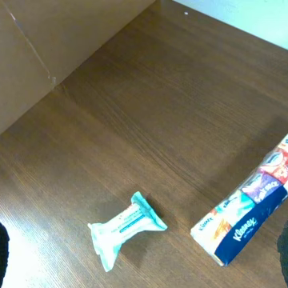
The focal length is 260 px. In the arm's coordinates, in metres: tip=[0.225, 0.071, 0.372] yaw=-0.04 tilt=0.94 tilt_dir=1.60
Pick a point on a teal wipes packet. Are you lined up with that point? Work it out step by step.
Teal wipes packet: at (127, 228)
Spot straight below the gripper: (175, 269)
Offset right in the image ≈ -0.076 m
Offset up in the image ≈ 0.060 m
Image right, in the arm's axes = (cos(yaw), sin(yaw)) = (cos(-0.04), sin(-0.04)) = (0.999, -0.040)
Image up, in the arm's axes = (-sin(yaw), cos(yaw)) = (0.040, 0.999)
Move = offset right × image right + offset up × image up = -0.076 × (0.999, -0.040) + 0.060 × (0.040, 0.999) = (-0.074, 0.063) m
New position = tip + move = (0.225, 0.071) + (-0.074, 0.063) = (0.151, 0.134) m
Distance to move = √((-0.074)² + 0.063²) = 0.097 m
Lined up (within 0.02 m)? 0.097 ≥ 0.02, so no
